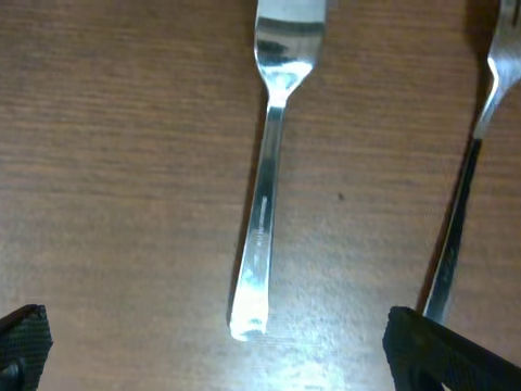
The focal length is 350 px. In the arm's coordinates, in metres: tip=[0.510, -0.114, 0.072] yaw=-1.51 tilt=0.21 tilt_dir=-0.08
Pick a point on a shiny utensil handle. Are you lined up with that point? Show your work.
Shiny utensil handle: pixel (265, 206)
Where the gripper would land: (208, 231)
Gap right in the image ≈ 0.026 m
Gap up in the image ≈ 0.013 m
Image right, in the arm's axes = (cos(yaw), sin(yaw)) = (cos(-1.51), sin(-1.51)) = (0.061, -0.998)
Image up, in the arm's axes = (-sin(yaw), cos(yaw)) = (0.998, 0.061)
Move = gap right * image right + gap up * image up = 0.026 * (0.061, -0.998) + 0.013 * (0.998, 0.061) = (0.015, -0.025) m
New position = tip + move = (0.510, -0.114) + (0.015, -0.025) = (0.525, -0.139) m
Distance to move = sqrt(0.015^2 + (-0.025)^2) = 0.029 m
Lined up (within 0.02 m)? 0.029 >= 0.02, so no
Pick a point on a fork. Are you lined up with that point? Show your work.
Fork: pixel (477, 141)
Where the gripper would land: (208, 231)
Gap right in the image ≈ 0.122 m
Gap up in the image ≈ 0.045 m
Image right, in the arm's axes = (cos(yaw), sin(yaw)) = (cos(-1.51), sin(-1.51)) = (0.061, -0.998)
Image up, in the arm's axes = (-sin(yaw), cos(yaw)) = (0.998, 0.061)
Move = gap right * image right + gap up * image up = 0.122 * (0.061, -0.998) + 0.045 * (0.998, 0.061) = (0.052, -0.119) m
New position = tip + move = (0.510, -0.114) + (0.052, -0.119) = (0.562, -0.233) m
Distance to move = sqrt(0.052^2 + (-0.119)^2) = 0.130 m
Lined up (within 0.02 m)? 0.130 >= 0.02, so no
